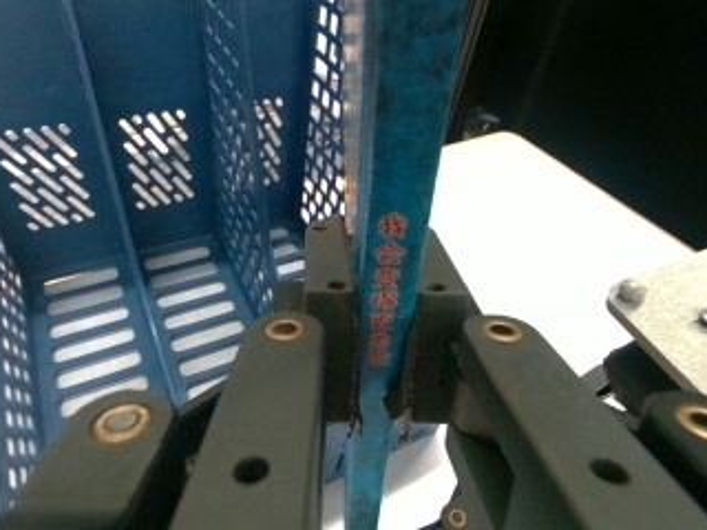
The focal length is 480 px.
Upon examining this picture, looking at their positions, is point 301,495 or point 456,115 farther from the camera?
point 456,115

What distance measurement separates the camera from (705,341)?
0.339 ft

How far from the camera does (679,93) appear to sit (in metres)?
1.24

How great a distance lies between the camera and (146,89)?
0.34m

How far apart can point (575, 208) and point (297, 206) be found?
0.35m

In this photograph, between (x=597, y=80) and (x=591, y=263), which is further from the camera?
(x=597, y=80)

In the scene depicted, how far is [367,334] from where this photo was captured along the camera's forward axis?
8.6 centimetres

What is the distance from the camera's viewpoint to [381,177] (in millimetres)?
66

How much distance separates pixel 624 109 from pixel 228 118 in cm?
139.9

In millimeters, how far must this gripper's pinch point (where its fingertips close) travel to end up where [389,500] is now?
247

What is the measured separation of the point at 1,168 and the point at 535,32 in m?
1.64

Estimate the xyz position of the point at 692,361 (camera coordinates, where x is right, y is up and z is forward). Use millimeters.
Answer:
(70, -20, 101)

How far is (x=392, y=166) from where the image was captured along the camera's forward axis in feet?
0.21

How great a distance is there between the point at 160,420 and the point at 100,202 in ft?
1.23

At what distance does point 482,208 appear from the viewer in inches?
22.23

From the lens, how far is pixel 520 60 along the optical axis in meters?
1.65

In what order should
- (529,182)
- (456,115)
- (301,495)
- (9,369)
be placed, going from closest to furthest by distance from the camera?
(301,495)
(9,369)
(529,182)
(456,115)

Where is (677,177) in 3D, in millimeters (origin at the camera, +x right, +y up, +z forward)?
(863, 234, 1304)

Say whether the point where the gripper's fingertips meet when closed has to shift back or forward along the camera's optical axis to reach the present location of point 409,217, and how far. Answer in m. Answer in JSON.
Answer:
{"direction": "back", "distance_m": 0.042}

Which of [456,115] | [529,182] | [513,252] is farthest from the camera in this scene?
[456,115]

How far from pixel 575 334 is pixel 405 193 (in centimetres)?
42.7

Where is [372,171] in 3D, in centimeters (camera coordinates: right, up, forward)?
(0.3, 1.3, 6.6)

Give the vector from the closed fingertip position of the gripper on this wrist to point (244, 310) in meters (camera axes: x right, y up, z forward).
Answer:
(-0.099, -0.032, 0.290)

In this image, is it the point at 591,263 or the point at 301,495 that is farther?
the point at 591,263

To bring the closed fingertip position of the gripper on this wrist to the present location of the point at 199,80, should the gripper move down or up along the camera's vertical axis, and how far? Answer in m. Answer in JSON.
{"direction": "up", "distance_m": 0.145}

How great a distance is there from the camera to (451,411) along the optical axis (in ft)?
0.29

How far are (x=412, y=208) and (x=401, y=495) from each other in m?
0.29
